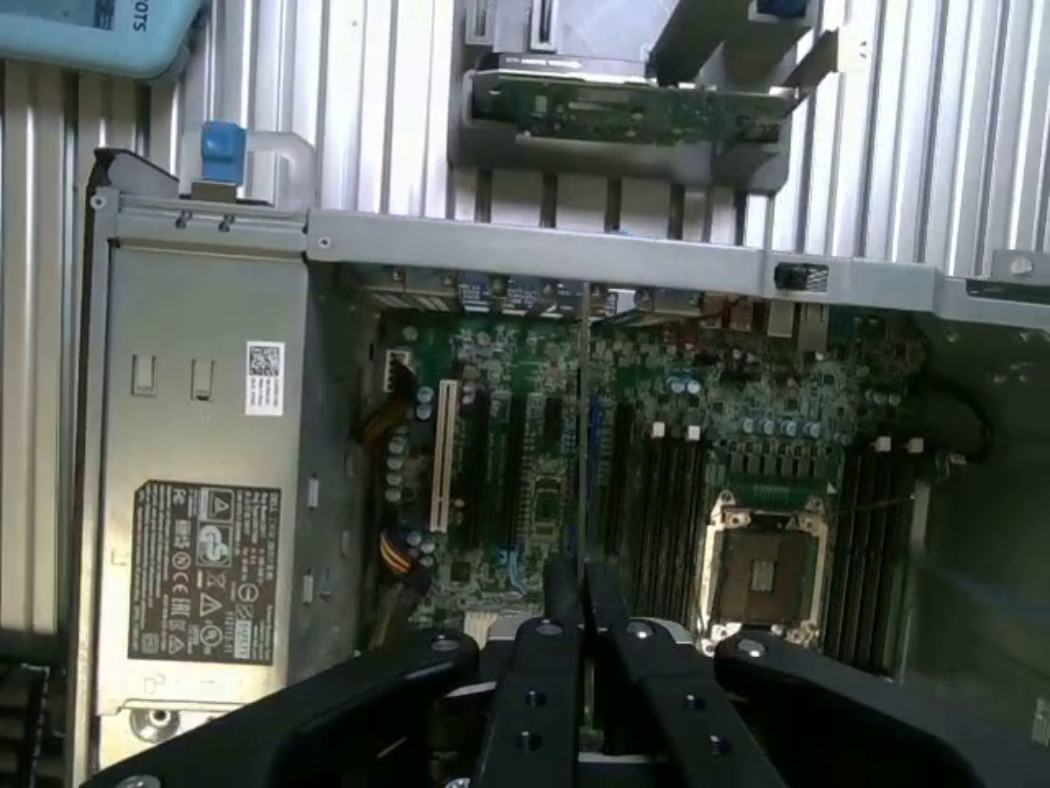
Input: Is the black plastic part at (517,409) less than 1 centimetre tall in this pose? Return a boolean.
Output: False
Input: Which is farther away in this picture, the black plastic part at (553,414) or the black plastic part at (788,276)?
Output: The black plastic part at (553,414)
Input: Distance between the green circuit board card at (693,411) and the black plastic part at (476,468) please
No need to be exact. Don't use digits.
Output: Thirteen centimetres
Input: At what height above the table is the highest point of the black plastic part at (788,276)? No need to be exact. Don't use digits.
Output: Seventeen centimetres
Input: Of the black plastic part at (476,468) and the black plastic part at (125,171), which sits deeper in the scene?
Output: The black plastic part at (476,468)
